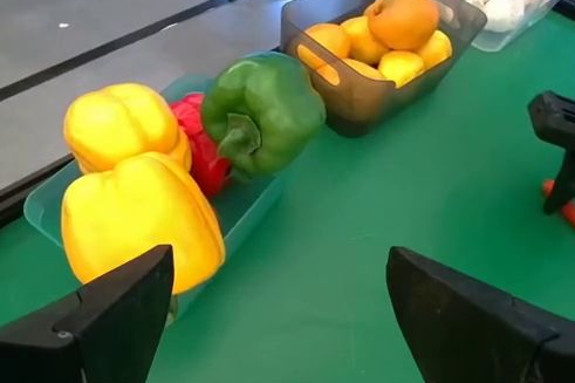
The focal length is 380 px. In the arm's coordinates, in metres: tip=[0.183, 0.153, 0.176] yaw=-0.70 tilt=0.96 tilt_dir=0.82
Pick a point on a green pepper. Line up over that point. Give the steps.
Green pepper: pixel (261, 113)
Going straight down, the gripper lands at: (243, 379)
Error right in the image ≈ 0.002 m
Error up in the image ≈ 0.128 m
Image right, in the arm's axes = (cos(yaw), sin(yaw)) = (cos(-0.70), sin(-0.70)) = (0.765, -0.644)
Image up, in the arm's axes = (-sin(yaw), cos(yaw)) = (0.644, 0.765)
Move = error right * image right + error up * image up = 0.002 * (0.765, -0.644) + 0.128 * (0.644, 0.765) = (0.084, 0.097) m
New position = tip + move = (0.183, 0.153) + (0.084, 0.097) = (0.267, 0.250) m
Length of the move = sqrt(0.084^2 + 0.097^2) = 0.128 m
Already lined up (within 0.02 m)? 0.128 >= 0.02, so no
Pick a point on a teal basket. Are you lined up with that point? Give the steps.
Teal basket: pixel (45, 200)
Going straight down, the gripper lands at: (243, 379)
Error right in the image ≈ -0.140 m
Error up in the image ≈ 0.096 m
Image right, in the arm's axes = (cos(yaw), sin(yaw)) = (cos(-0.70), sin(-0.70)) = (0.765, -0.644)
Image up, in the arm's axes = (-sin(yaw), cos(yaw)) = (0.644, 0.765)
Move = error right * image right + error up * image up = -0.140 * (0.765, -0.644) + 0.096 * (0.644, 0.765) = (-0.045, 0.164) m
New position = tip + move = (0.183, 0.153) + (-0.045, 0.164) = (0.138, 0.317) m
Length of the move = sqrt((-0.045)^2 + 0.164^2) = 0.170 m
Lined up (within 0.02 m)? 0.170 >= 0.02, so no
